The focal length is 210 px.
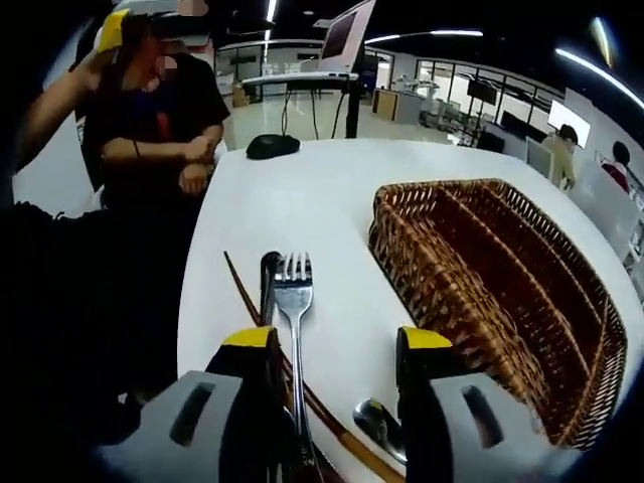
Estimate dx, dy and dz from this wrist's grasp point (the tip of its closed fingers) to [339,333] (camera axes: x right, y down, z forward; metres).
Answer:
(-0.008, 0.011, 0.004)

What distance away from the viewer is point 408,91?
3.845 metres

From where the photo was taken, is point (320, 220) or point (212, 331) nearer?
point (212, 331)

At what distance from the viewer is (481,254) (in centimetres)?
15.8

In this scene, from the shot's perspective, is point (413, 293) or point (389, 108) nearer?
point (413, 293)

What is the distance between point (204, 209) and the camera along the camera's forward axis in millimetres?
229

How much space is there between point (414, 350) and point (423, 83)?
5.303 meters

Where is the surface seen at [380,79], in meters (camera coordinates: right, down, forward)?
(1.195, -3.958, 4.247)

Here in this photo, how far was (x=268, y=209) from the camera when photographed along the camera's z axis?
0.232 m

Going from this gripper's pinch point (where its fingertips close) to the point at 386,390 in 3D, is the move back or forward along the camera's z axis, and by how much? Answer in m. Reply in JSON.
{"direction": "back", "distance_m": 0.027}

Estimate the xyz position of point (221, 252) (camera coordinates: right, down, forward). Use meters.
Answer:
(-0.106, 0.016, 0.179)

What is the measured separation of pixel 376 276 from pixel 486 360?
4.33 inches

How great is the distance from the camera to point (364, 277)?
169mm

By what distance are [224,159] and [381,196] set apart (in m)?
0.332

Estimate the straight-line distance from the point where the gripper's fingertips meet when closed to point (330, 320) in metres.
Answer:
0.018

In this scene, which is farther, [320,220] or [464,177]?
[464,177]

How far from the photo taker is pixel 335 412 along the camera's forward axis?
0.090 metres

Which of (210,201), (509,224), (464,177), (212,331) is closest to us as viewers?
(212,331)

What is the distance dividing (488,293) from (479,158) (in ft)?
1.724

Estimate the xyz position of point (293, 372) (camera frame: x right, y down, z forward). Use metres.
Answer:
(-0.024, 0.082, 0.105)

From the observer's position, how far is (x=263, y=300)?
0.469 ft

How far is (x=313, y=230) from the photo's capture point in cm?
20.8

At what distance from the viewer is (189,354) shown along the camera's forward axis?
104 millimetres

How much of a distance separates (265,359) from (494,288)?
0.606ft

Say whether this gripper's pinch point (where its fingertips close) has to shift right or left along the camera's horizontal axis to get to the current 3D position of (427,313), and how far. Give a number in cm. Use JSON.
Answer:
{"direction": "right", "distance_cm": 5.1}

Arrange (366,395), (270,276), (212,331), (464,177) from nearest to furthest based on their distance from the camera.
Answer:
(366,395) → (212,331) → (270,276) → (464,177)

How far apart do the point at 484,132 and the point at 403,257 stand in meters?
4.427
